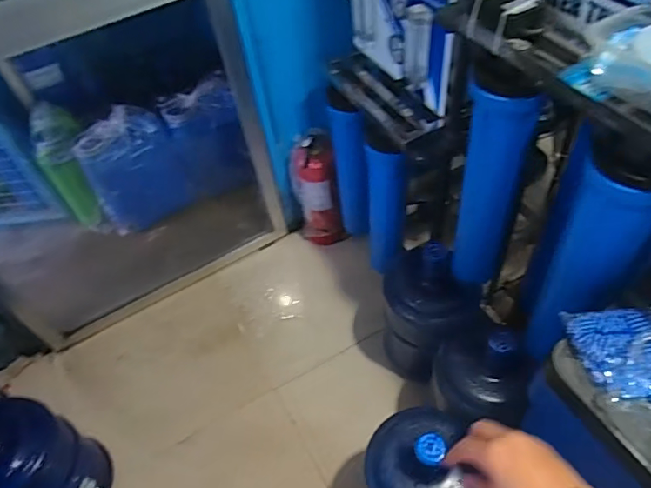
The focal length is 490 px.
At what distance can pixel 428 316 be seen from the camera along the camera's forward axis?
122.0 cm

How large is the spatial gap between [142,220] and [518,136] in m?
1.657

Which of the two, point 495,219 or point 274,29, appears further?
point 274,29

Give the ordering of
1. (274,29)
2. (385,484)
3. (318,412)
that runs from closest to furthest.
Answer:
(385,484) < (274,29) < (318,412)

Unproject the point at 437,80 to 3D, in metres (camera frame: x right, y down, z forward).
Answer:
(0.246, -0.358, 1.081)

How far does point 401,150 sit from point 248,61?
552 mm

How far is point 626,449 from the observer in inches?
23.11

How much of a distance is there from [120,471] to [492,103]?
1.370m

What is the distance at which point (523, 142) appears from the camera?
821 millimetres

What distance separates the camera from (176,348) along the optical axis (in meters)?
1.611

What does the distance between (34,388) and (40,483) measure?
62.9cm

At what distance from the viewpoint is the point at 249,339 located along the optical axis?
5.404 feet

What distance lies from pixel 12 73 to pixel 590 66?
2042 millimetres

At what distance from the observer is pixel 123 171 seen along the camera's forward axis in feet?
6.200

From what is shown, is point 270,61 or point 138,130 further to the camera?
point 138,130

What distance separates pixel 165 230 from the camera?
207.5 cm

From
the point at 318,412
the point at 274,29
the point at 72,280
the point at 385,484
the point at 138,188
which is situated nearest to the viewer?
the point at 385,484

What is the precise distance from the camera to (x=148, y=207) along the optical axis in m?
2.039

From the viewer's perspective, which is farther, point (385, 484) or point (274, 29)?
point (274, 29)

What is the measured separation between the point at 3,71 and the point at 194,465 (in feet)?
5.282

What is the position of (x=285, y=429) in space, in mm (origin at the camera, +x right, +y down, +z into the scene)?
(-121, 558, 1455)

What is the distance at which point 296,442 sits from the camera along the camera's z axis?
56.59 inches

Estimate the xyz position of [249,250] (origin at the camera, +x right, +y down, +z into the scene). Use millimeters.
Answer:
(-285, 24, 1854)
